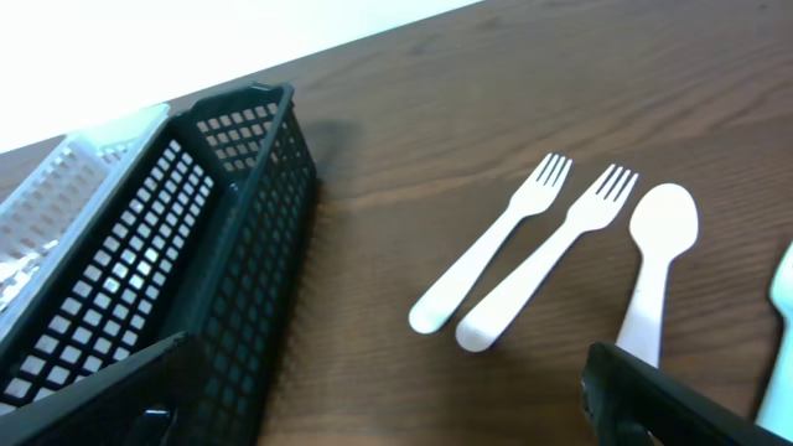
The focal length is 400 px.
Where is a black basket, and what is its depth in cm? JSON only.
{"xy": [180, 262], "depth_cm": 32.0}
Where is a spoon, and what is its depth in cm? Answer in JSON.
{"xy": [664, 222], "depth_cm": 24.2}
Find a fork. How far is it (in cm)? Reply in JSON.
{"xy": [592, 211], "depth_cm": 26.2}
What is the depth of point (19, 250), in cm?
34.2
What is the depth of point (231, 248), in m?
0.21
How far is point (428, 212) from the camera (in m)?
0.30
